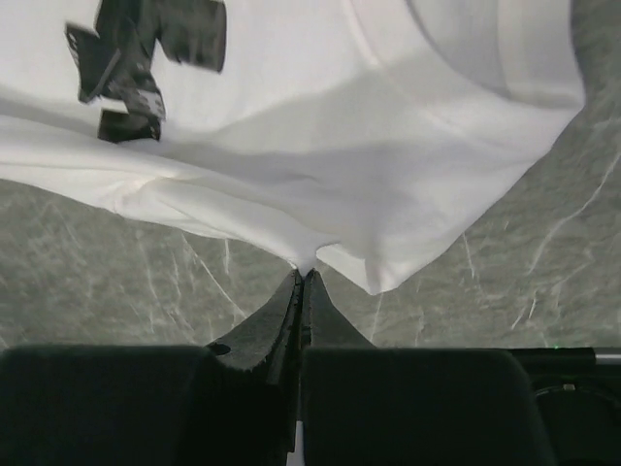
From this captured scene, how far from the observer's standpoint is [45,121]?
262 mm

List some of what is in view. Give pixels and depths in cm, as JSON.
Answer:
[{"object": "fabric", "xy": [388, 145], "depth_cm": 21.4}]

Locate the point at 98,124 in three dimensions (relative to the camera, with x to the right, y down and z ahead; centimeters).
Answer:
(-14.9, -7.2, 25.7)

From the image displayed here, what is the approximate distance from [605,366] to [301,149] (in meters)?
0.273

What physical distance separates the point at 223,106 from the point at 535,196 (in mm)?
191

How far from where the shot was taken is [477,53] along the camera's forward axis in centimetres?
17.7

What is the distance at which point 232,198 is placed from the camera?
0.780 ft

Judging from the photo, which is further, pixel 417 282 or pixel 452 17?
pixel 417 282

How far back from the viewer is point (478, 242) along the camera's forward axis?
9.66 inches

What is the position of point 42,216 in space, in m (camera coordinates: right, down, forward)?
(-0.245, -0.014, 0.335)

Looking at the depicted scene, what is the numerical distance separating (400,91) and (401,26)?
0.101 ft

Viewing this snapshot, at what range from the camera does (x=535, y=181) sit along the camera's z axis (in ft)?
0.697

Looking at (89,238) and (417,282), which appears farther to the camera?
(89,238)

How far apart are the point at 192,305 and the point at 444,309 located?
22.8cm

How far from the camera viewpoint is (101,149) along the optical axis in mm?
249

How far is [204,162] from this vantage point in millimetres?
250

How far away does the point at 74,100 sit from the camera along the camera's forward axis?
0.250 metres
